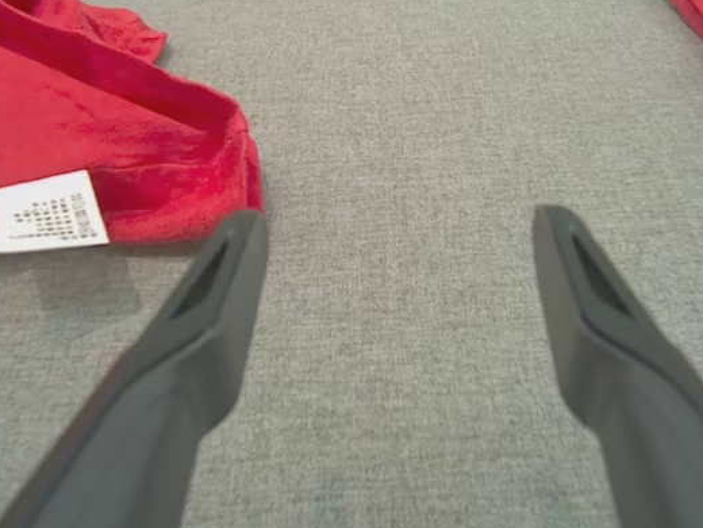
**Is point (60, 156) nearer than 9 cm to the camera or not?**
No.

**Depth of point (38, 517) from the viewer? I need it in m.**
Around 0.063 m.

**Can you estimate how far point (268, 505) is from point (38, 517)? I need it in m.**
It comes to 0.097 m.

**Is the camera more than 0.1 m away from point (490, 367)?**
Yes.

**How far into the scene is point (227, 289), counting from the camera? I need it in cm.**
Roughly 9.2 cm.

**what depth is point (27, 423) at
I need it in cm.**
Close to 17.1 cm.

